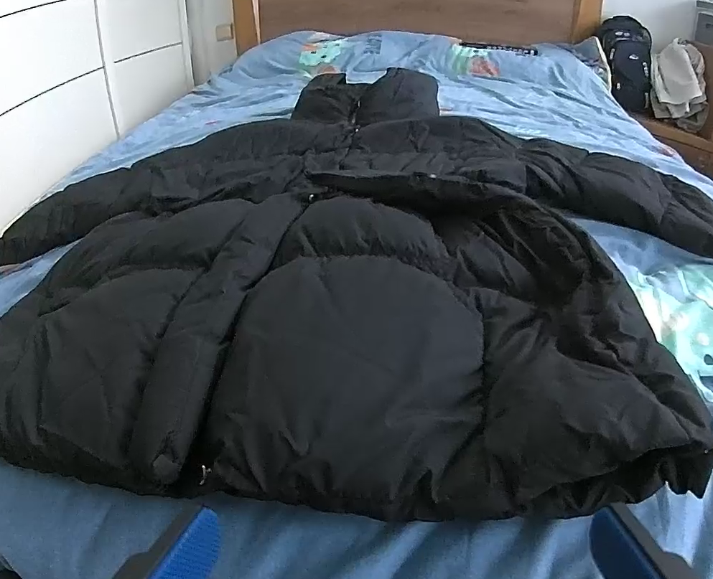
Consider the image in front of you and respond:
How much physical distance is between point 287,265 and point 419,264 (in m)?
0.097

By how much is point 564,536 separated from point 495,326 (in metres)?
0.151

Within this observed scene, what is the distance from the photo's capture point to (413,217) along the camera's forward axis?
368 millimetres

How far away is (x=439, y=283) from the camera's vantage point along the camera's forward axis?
30.9 centimetres

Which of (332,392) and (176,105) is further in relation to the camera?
(176,105)

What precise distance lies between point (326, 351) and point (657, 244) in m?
0.433

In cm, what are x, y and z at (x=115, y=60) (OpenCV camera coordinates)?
(-91.1, -90.5, 133.8)

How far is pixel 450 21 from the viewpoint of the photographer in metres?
1.626

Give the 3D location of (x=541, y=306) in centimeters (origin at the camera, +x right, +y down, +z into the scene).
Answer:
(14.5, 1.0, 33.1)

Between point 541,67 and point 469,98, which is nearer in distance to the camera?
point 469,98

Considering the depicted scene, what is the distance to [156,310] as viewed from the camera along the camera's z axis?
0.298 metres

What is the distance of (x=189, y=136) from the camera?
0.907 m

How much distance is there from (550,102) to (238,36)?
57.08 inches

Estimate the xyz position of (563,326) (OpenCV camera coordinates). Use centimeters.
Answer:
(14.5, 2.2, 28.9)

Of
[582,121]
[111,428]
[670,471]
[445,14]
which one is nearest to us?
[670,471]

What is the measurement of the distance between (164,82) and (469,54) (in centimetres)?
128.9

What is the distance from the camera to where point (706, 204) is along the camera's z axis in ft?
1.513

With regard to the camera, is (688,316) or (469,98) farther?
(469,98)

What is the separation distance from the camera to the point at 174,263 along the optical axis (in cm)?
35.8

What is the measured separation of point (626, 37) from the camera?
4.492 ft

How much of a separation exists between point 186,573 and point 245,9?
218.9 cm

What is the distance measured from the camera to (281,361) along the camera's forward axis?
0.247 m

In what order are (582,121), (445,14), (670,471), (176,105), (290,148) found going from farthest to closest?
(445,14)
(176,105)
(582,121)
(290,148)
(670,471)
